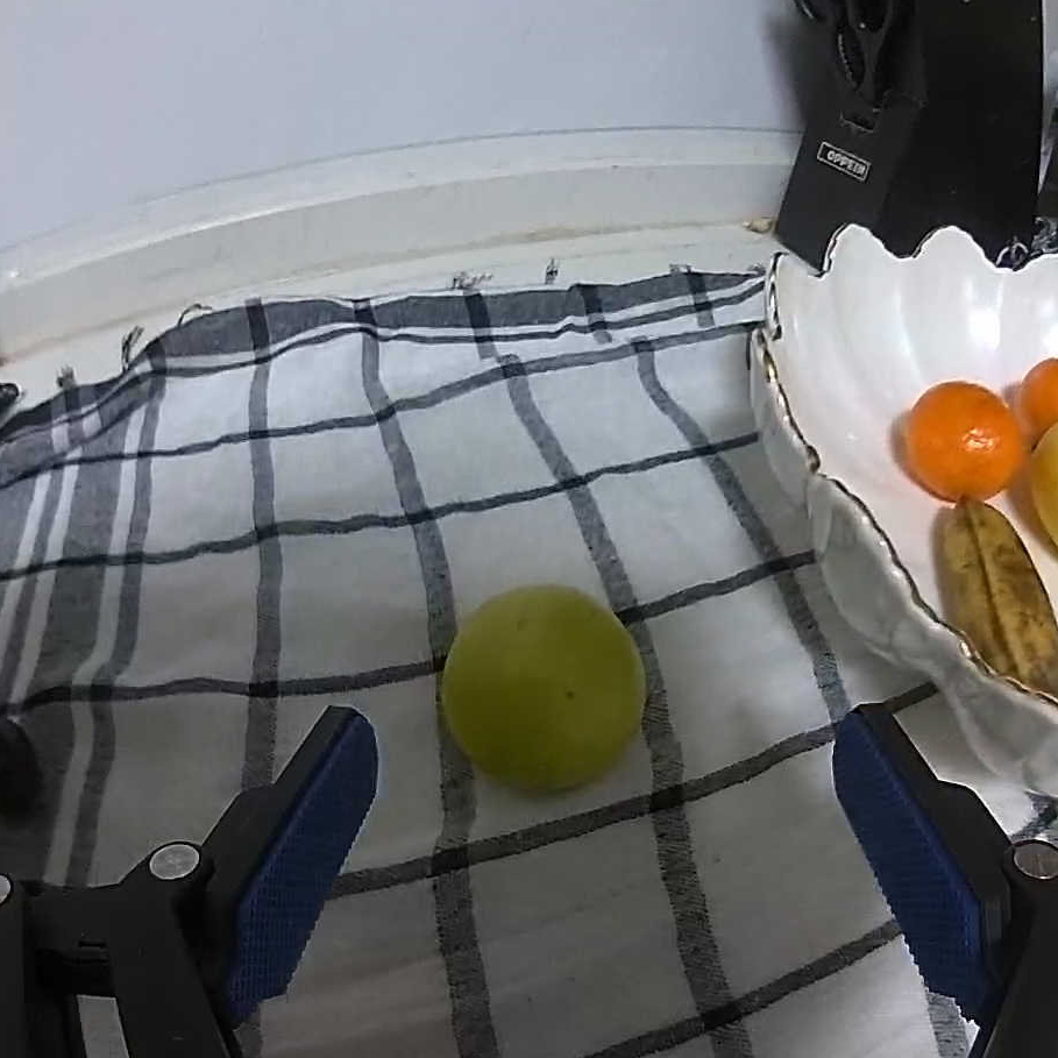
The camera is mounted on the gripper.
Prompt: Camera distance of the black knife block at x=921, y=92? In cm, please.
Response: ~29.3 centimetres

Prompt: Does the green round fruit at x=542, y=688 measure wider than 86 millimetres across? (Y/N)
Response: N

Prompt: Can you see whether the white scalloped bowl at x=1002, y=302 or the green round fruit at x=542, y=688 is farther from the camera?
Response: the white scalloped bowl

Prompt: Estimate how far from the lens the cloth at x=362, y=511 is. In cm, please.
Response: ~23.5 centimetres

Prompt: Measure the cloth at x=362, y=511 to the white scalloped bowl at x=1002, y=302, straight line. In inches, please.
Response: ~11.4 inches

